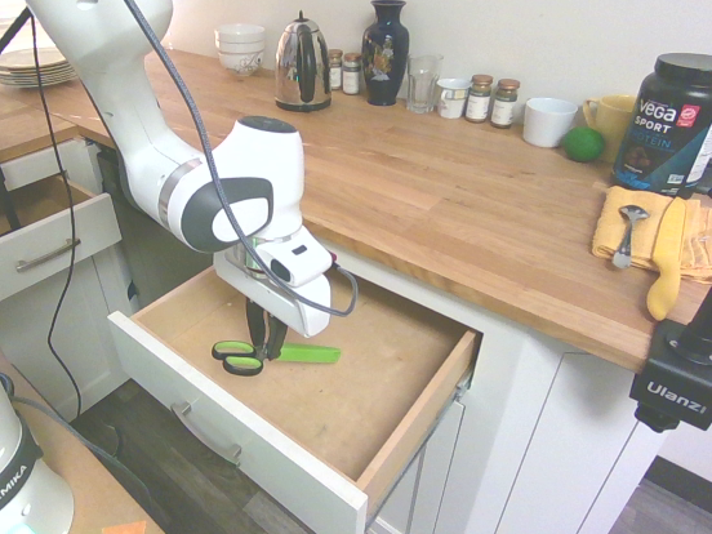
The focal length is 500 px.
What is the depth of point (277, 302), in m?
0.634
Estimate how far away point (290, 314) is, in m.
0.622
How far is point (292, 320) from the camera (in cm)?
62.4
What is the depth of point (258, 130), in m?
0.529
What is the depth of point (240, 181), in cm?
50.7
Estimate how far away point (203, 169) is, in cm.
50.5
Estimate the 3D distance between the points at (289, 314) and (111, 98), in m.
0.323
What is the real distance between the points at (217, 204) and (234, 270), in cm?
21.2
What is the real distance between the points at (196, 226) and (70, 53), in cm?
18.9
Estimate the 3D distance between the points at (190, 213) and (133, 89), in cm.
14.2
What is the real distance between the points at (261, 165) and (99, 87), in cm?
17.4
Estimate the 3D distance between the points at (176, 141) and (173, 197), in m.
0.098
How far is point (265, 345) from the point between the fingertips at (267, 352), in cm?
1.2
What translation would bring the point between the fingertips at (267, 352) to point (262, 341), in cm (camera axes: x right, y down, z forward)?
-0.7, -1.8, -0.6
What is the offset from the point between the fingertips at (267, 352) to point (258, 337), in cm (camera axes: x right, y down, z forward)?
-1.2, -2.6, -1.6
